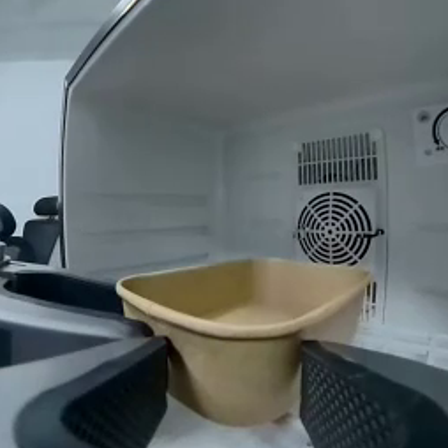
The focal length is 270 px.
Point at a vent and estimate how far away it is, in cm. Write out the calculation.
Location: (337, 228)
Opposite edges: (302, 209), (368, 251)
Apparent size = √((368 − 302)² + (251 − 209)²) = 78 px
Actual size ≈ 8.2 cm
Distance = focal length × actual size ÷ apparent size = 270 × 8.2 ÷ 78 = 28.4 cm
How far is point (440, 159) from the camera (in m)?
0.20
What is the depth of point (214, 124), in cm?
32.5
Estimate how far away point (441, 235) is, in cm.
20.4
